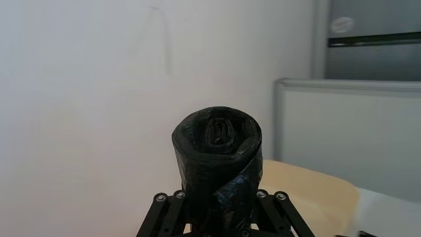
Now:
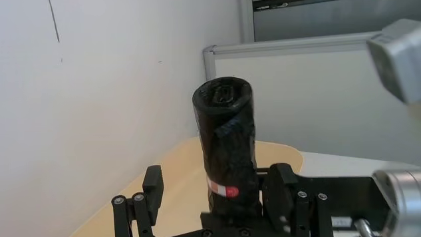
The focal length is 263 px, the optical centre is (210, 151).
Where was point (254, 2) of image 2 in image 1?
[329, 39]
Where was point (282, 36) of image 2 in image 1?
[353, 73]
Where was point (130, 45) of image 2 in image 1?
[216, 78]
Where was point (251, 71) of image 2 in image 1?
[319, 105]
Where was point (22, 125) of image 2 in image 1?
[132, 137]
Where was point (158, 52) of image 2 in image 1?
[237, 83]
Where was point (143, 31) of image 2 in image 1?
[228, 66]
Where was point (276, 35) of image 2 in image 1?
[347, 71]
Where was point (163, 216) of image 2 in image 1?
hidden
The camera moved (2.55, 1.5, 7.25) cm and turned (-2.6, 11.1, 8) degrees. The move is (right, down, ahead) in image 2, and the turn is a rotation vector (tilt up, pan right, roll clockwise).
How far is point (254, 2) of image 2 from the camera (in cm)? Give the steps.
Match in image 1: (329, 39)
Lens distortion: small
With the camera's turn undone = (329, 39) rotated by (2.6, -11.1, -8) degrees = (257, 20)
Parallax in y = 20 − 2 = 18 px
Pixels from centre = 20 − 151 = -131 px
Depth = (focal length × move down − pixels from centre × move ahead) ÷ parallax = (263 × 1.5 − (-131) × 7.25) ÷ 18 = (394.5 − (-949.75)) ÷ 18 = 1344.25 ÷ 18 = 74.7 cm
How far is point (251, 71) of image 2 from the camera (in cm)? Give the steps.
Match in image 1: (319, 105)
Lens distortion: small
With the camera's turn undone = (319, 105) rotated by (2.6, -11.1, -8) degrees = (256, 85)
Parallax in y = 85 − 71 = 14 px
Pixels from centre = 85 − 151 = -66 px
Depth = (focal length × move down − pixels from centre × move ahead) ÷ parallax = (263 × 1.5 − (-66) × 7.25) ÷ 14 = (394.5 − (-478.5)) ÷ 14 = 873 ÷ 14 = 62.4 cm
